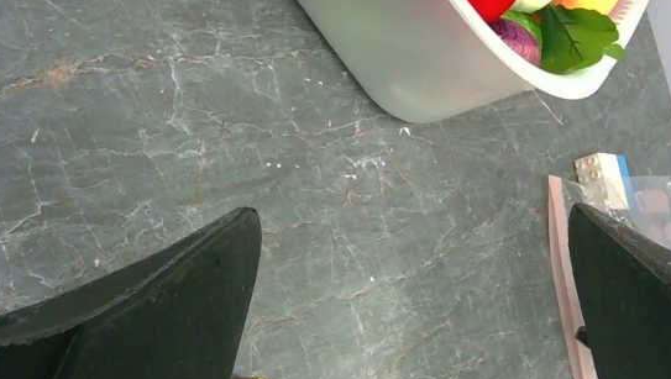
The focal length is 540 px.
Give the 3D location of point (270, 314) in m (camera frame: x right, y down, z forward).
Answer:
(-0.038, 0.075, 0.341)

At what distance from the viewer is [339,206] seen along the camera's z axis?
1.264 feet

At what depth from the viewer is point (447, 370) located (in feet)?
1.32

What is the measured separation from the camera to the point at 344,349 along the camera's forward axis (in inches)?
14.19

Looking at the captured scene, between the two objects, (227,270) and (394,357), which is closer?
(227,270)

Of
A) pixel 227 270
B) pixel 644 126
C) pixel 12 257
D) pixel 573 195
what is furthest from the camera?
pixel 644 126

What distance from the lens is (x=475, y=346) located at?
42.3 centimetres

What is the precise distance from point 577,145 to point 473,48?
34.2cm

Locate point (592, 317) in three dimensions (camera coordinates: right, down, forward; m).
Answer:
(0.061, 0.031, 0.122)

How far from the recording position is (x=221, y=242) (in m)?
0.12

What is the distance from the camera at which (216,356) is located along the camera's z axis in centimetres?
12.5

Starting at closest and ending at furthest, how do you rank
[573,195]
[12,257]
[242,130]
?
[12,257] < [242,130] < [573,195]

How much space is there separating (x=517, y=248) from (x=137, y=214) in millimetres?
323

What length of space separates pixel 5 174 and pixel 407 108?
248mm

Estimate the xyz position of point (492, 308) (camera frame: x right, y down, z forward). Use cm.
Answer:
(13.2, 10.0, 44.3)

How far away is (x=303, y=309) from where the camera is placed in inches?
13.86

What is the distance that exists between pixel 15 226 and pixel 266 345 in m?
0.14

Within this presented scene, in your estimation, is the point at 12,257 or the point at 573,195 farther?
the point at 573,195

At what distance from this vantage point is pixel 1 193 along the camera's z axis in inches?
11.18

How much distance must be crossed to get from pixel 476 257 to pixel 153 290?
38.3 centimetres

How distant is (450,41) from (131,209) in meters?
0.20

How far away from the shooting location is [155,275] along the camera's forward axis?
0.10m

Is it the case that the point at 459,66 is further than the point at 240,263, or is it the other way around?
the point at 459,66
